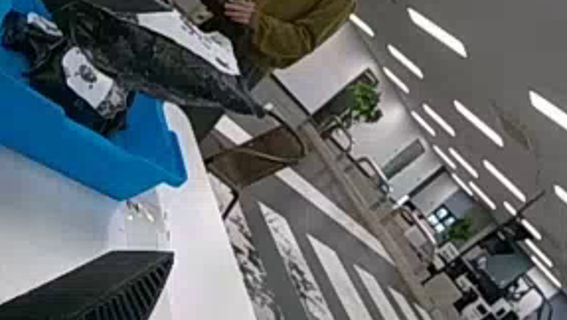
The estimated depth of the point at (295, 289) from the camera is 290 centimeters.
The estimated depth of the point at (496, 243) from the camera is 645 centimeters.
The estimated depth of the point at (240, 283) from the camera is 62 centimeters.
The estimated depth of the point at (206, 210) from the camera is 70 centimeters.
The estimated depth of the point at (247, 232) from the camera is 289 centimeters.
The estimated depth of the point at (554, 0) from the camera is 293 centimeters.
